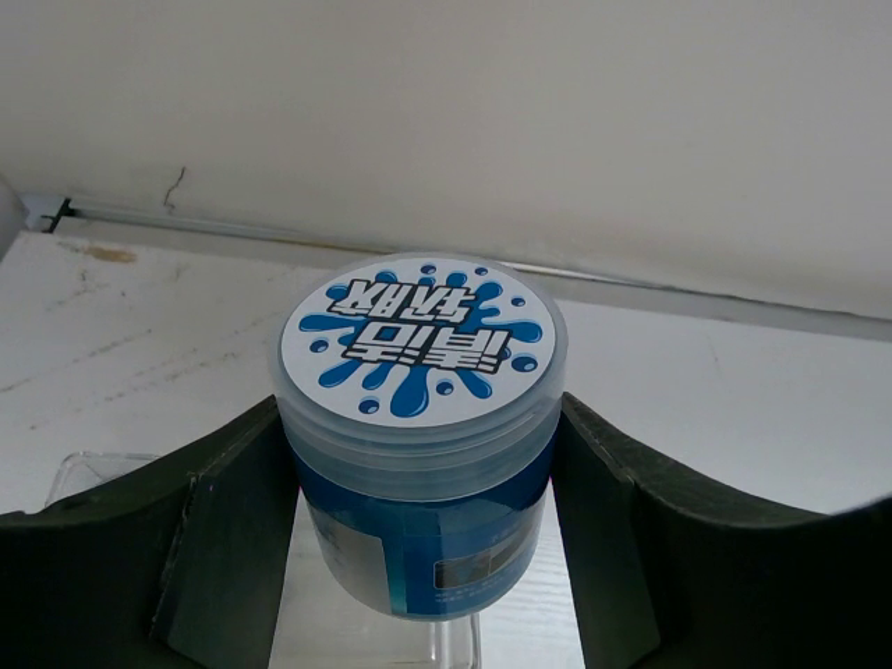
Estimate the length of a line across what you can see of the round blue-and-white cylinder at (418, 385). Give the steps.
True span ≈ 8.4 cm
Edges: (399, 616), (429, 255)
Apparent span = √((429 - 399)² + (616 - 255)²) = 362 px
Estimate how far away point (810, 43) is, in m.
0.222
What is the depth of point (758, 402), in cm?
32.9
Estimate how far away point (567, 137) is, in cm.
27.6
